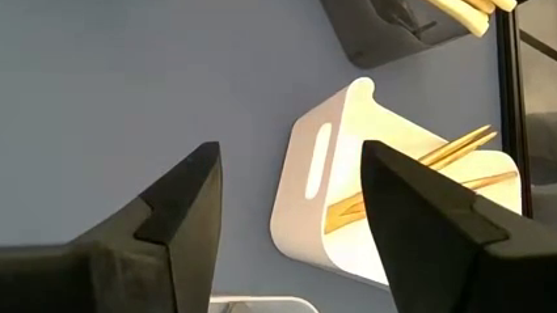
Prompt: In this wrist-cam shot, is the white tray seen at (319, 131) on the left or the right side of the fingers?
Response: I'm going with right.

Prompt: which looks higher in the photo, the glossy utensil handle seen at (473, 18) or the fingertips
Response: In the photo, the glossy utensil handle seen at (473, 18) appears higher than the fingertips.

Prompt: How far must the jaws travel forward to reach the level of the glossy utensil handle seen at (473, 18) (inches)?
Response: 11.8 in.

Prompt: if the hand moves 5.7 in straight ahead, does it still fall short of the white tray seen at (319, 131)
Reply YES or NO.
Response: YES

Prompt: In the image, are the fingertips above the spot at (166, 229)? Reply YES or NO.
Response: YES.

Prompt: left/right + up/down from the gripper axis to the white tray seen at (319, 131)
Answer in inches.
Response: Move the gripper 1.6 in to the right and 3.3 in down.

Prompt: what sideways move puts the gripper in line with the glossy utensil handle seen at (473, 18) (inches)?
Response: Should be 7.7 in to the right.

